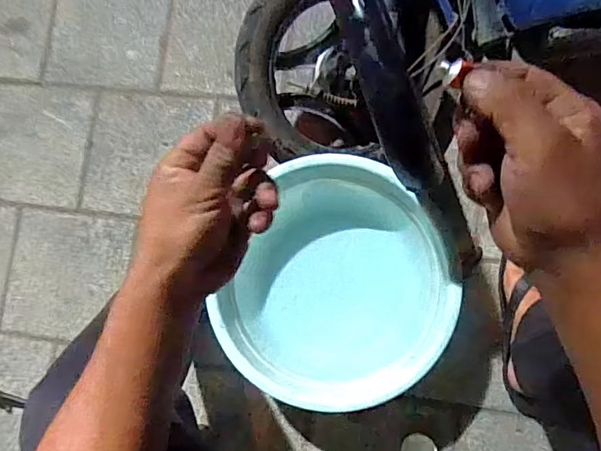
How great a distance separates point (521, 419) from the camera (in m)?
0.796

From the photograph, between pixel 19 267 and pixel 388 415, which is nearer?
pixel 388 415

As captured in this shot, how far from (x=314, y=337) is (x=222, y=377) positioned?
7.14 inches

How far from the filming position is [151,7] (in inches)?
37.95

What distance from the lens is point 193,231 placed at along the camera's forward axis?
331 millimetres

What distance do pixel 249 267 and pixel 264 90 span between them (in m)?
0.278

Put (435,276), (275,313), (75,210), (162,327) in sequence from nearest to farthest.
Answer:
1. (162,327)
2. (435,276)
3. (275,313)
4. (75,210)

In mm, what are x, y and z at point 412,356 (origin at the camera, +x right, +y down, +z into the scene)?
(171, 201, 729)

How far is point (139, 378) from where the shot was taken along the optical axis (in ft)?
1.110

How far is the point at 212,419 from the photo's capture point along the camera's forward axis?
0.848m

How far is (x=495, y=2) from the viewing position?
2.403ft

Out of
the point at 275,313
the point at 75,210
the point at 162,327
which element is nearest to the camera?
the point at 162,327

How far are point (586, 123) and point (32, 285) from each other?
94.8 cm

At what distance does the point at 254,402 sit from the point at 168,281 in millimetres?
576

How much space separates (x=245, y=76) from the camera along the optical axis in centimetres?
74.0

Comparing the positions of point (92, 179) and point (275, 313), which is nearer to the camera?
point (275, 313)

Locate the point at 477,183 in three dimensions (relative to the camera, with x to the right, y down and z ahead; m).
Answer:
(0.117, -0.027, 0.320)

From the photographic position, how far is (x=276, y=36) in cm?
74.3

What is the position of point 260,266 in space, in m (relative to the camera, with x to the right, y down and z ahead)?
(-0.068, 0.070, 0.805)

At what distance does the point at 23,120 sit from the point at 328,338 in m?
0.741

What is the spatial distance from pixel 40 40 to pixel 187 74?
1.073ft

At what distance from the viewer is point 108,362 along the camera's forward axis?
33.7 cm

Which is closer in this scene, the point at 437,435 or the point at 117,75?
the point at 437,435
